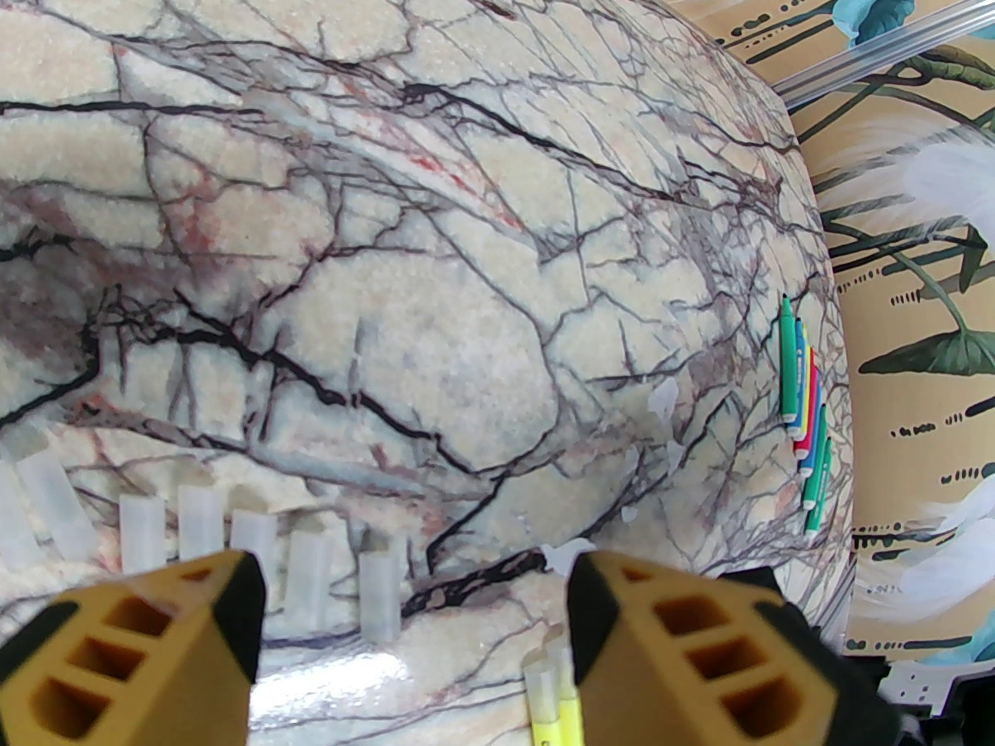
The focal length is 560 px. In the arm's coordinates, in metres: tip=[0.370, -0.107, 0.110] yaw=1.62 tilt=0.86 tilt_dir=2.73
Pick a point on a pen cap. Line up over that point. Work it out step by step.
Pen cap: at (542, 682)
Where the gripper would land: (255, 508)
Offset right in the image: about 0.132 m
Offset up in the image: about -0.098 m
Image right, in the arm's axes = (cos(yaw), sin(yaw)) = (cos(1.62), sin(1.62)) = (-0.049, 0.999)
Image up, in the arm's axes = (-sin(yaw), cos(yaw)) = (-0.999, -0.049)
Move = offset right * image right + offset up * image up = 0.132 * (-0.049, 0.999) + (-0.098) * (-0.999, -0.049) = (0.091, 0.137) m
Goal = tip + move = (0.370, -0.107) + (0.091, 0.137) = (0.461, 0.030) m
Length of the move = sqrt(0.091^2 + 0.137^2) = 0.164 m
Lined up already (within 0.02 m)? 0.164 >= 0.02, so no
